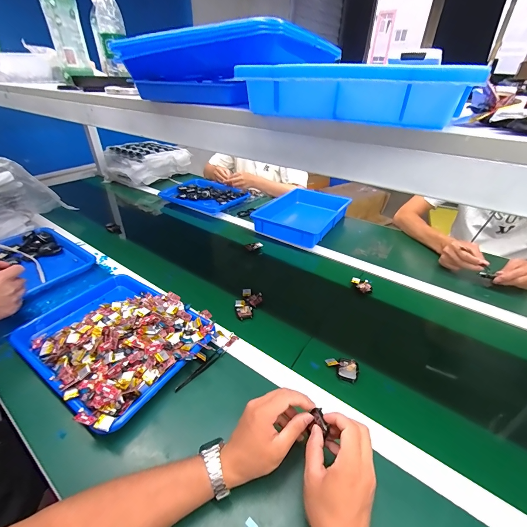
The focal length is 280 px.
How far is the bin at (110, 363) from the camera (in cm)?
55.6
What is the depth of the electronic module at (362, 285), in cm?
72.1
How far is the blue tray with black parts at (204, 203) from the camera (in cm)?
119.2
